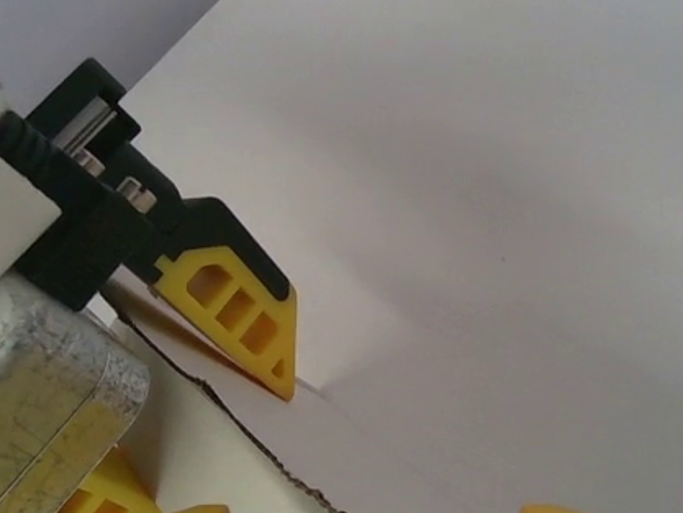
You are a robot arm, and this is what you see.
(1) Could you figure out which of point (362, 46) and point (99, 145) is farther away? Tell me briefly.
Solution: That would be point (362, 46).
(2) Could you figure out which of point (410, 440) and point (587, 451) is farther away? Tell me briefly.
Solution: That would be point (410, 440).
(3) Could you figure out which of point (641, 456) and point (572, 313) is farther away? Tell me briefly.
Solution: That would be point (572, 313).
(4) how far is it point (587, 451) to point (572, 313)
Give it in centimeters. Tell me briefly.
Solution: ~5.5cm
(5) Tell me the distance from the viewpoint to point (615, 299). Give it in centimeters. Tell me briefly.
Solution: Maybe 23.5cm.
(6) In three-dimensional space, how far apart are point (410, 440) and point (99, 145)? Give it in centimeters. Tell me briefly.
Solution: roughly 16.1cm
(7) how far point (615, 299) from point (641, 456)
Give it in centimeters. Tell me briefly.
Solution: My estimate is 6.1cm.
